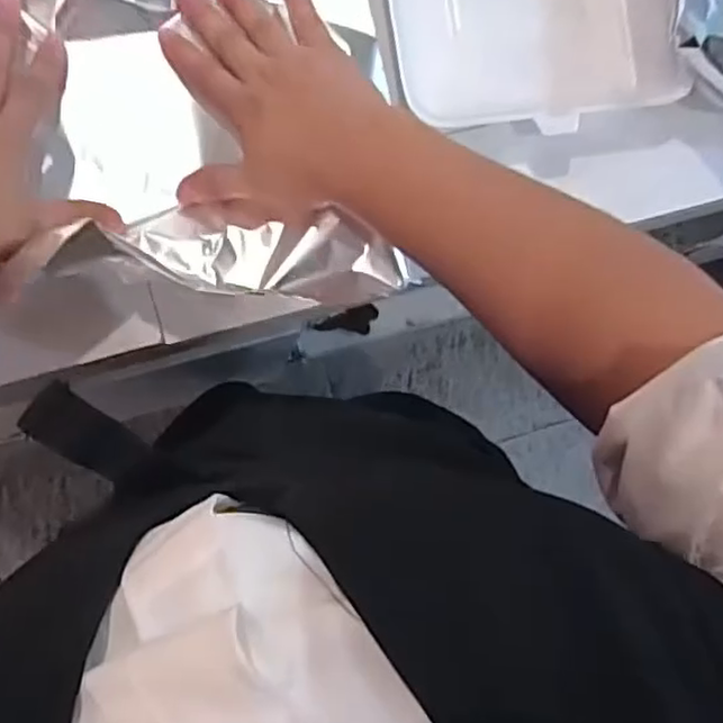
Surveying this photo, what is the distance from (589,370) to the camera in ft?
0.95

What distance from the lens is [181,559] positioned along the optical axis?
199 millimetres

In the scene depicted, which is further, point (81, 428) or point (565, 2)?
point (565, 2)

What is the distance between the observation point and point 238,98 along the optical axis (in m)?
0.41

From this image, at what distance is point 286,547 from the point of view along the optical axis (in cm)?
20.4

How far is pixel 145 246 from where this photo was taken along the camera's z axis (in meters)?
0.40

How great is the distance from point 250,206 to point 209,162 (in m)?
0.03

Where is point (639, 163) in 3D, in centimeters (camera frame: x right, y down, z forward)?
(18.1, -12.6, 49.1)

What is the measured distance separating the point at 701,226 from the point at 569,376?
97.7cm

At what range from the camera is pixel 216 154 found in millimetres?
410

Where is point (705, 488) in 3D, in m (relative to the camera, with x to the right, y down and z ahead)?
(0.109, 0.041, 0.232)

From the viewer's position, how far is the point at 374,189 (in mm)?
359

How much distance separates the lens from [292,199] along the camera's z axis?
1.374ft

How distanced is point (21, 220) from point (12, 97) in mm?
72

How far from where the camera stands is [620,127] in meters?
0.49

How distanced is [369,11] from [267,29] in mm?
63

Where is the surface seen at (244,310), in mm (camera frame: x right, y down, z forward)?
(-69, -28, 438)

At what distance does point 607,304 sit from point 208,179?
0.23 meters

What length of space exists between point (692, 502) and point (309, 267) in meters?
0.24
